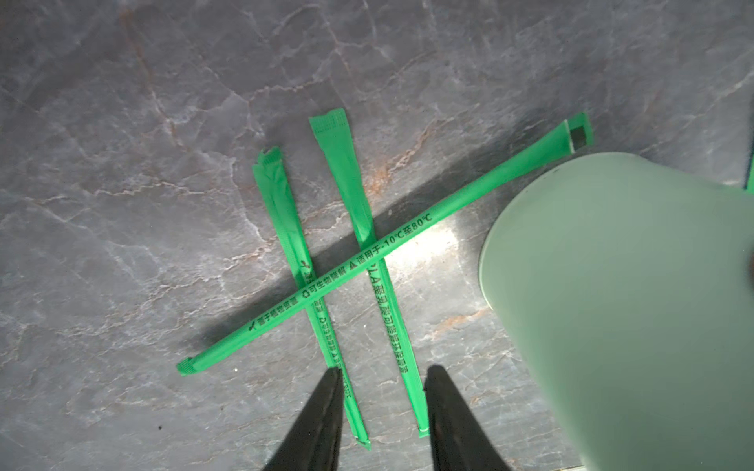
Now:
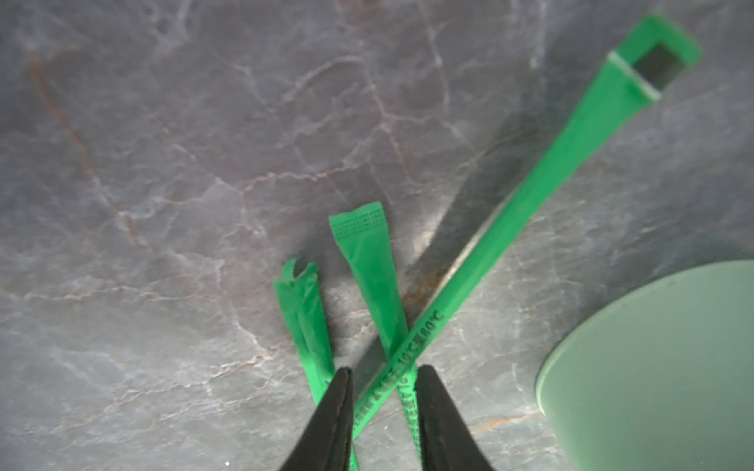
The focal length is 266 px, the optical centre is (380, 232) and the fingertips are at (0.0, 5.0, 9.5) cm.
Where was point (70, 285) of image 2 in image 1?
[127, 181]
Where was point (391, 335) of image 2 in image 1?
[361, 223]
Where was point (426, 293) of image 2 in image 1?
[380, 185]
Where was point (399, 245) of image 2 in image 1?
[357, 143]
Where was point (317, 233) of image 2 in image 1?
[298, 133]
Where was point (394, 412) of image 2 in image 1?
[369, 308]
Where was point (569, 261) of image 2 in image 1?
[479, 155]
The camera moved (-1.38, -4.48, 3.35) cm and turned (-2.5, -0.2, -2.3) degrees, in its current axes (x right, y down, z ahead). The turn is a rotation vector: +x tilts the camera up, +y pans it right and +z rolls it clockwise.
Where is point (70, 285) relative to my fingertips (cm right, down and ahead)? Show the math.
Match in image 1: (127, 181)
Lens distortion: small
With the camera's turn undone = (127, 181) rotated by (2.5, 0.2, 2.3) degrees = (129, 159)
Disparity in y = 159 − 285 = -126 px
Pixels from centre = 159 − 232 = -73 px
Depth = (focal length × move down − pixels from centre × move ahead) / disparity = (266 × (-4.48) − (-73) × 3.35) / (-126) = (-1191.68 − (-244.55)) / (-126) = -947.13 / (-126) = 7.5 cm
Right of the camera = (x − centre x) × depth / focal length = (70 − 380) × 7.5 / 266 = -8.7 cm
Down from the camera = (y − centre y) × depth / focal length = (285 − 232) × 7.5 / 266 = 1.5 cm
From the fingertips = (right, down, depth) − fingertips = (-8.7, 1.5, 7.5) − (0.0, 5.0, 9.5) = (-8.7, -3.5, -2.0) cm
Between the fingers? no
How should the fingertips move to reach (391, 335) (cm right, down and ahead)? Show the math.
Match in image 1: (361, 223)
Lens distortion: small
With the camera's turn undone = (361, 223) rotated by (2.5, 0.2, 2.3) degrees = (362, 211)
Disparity in y = 211 − 335 = -124 px
Pixels from centre = 211 − 232 = -21 px
Depth = (focal length × move down − pixels from centre × move ahead) / disparity = (266 × (-4.48) − (-21) × 3.35) / (-124) = (-1191.68 − (-70.35)) / (-124) = -1121.33 / (-124) = 9.0 cm
Right of the camera ≈ 0.4 cm
Down from the camera ≈ 3.3 cm
From the fingertips = (right, down, depth) − fingertips = (0.4, 3.3, 9.0) − (0.0, 5.0, 9.5) = (0.4, -1.7, -0.5) cm
Between the fingers? maybe
